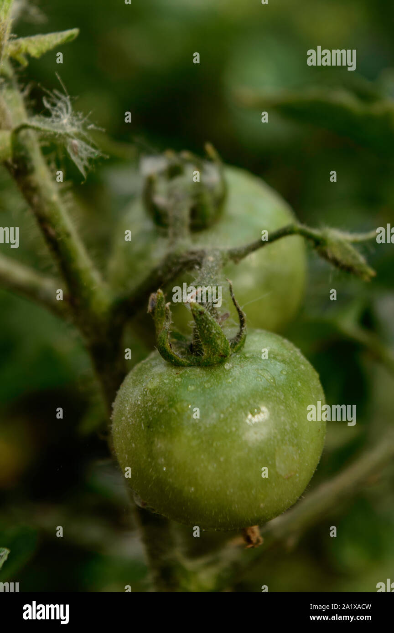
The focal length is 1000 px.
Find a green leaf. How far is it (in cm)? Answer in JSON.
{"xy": [38, 44], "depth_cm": 24.3}
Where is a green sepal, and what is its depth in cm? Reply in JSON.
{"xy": [343, 254], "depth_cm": 24.3}
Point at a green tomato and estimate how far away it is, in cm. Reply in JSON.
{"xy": [221, 435], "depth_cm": 22.0}
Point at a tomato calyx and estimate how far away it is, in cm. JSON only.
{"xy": [203, 334], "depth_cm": 22.9}
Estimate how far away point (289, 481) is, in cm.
22.4
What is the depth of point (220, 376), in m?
0.227
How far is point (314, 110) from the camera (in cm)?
34.1
